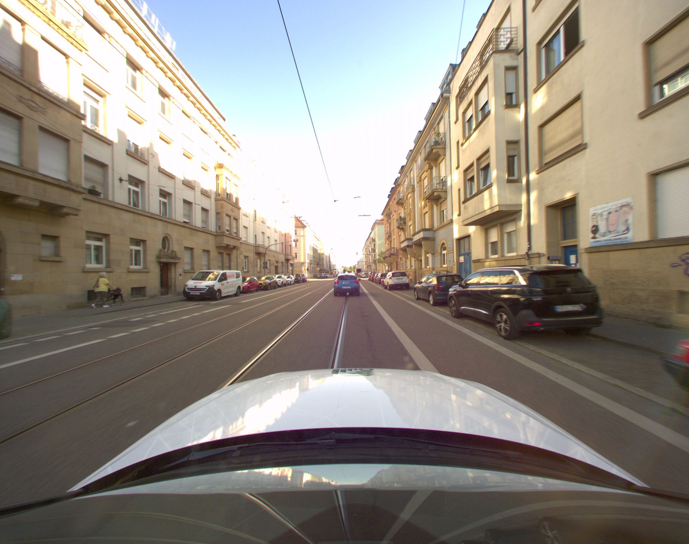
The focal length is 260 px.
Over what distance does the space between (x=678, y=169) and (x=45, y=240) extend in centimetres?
2100

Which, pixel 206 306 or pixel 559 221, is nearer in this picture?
pixel 559 221

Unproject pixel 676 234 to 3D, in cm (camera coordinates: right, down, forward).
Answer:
(761, -83, 600)

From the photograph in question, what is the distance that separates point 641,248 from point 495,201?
540 centimetres

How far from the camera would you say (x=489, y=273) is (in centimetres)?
695

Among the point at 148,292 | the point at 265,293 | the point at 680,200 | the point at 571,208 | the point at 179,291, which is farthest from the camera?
the point at 265,293

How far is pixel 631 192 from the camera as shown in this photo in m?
6.78

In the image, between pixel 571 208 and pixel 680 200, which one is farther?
pixel 571 208

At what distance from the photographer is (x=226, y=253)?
1030 inches

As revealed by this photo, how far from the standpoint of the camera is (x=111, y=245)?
13.6 m

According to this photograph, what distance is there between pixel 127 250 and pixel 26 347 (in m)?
10.1

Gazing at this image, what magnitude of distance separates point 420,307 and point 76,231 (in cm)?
1597

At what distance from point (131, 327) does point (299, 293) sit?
12.0 m

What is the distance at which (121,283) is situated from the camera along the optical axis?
14.1 m

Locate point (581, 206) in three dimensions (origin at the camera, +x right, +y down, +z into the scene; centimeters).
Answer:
(746, -203, 828)

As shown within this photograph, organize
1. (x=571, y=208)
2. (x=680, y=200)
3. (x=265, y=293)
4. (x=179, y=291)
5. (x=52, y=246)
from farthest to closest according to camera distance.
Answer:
(x=265, y=293) → (x=179, y=291) → (x=52, y=246) → (x=571, y=208) → (x=680, y=200)

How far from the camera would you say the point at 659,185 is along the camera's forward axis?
6.32m

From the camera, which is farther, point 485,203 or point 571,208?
point 485,203

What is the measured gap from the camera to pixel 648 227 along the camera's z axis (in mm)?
6427

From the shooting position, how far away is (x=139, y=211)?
1527cm

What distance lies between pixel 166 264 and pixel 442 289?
18269 mm

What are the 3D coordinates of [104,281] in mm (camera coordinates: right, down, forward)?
(-11669, 525, 12306)

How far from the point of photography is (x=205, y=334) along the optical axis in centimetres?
679
